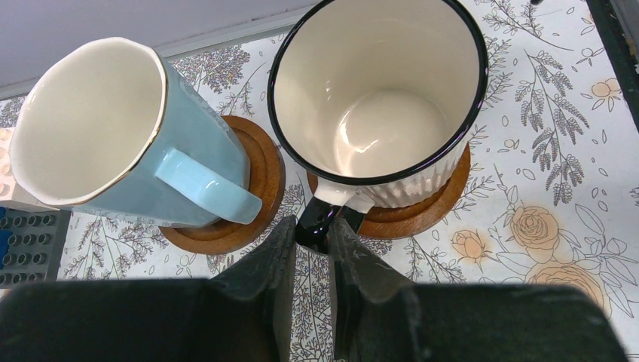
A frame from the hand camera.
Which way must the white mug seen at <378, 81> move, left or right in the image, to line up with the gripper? Left
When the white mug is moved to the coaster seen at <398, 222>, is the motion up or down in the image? Down
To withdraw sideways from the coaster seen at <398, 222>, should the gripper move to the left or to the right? Left
